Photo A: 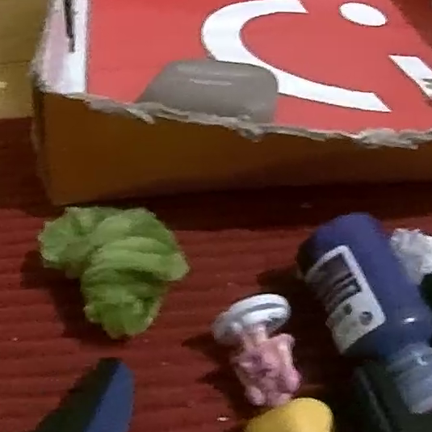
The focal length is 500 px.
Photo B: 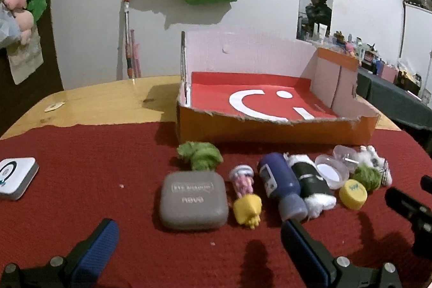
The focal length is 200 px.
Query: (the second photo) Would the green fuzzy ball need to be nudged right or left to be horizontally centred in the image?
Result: Left
